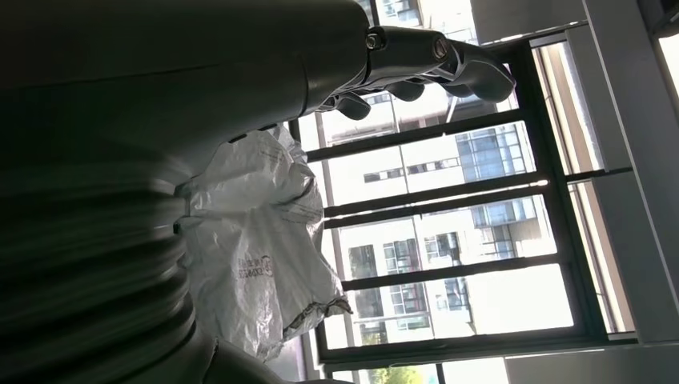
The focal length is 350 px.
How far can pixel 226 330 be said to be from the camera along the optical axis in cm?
29.7
